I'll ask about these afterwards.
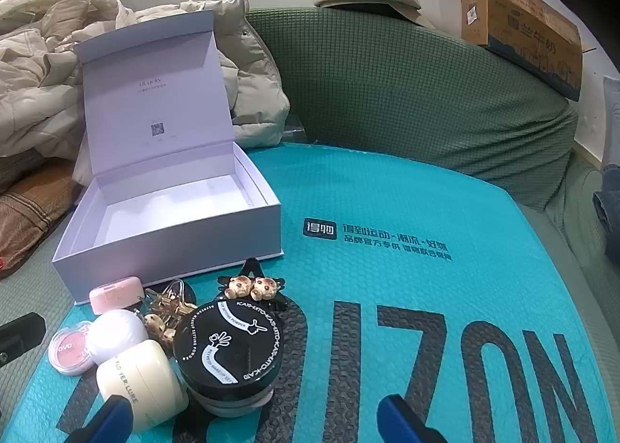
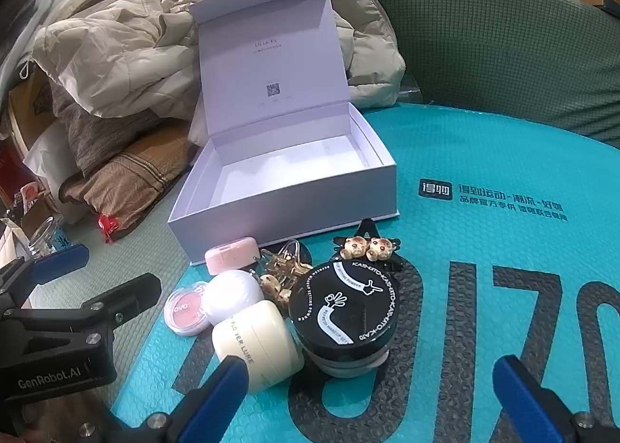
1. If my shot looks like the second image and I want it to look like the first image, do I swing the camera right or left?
right
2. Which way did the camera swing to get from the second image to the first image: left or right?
right
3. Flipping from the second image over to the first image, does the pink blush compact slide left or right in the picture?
left
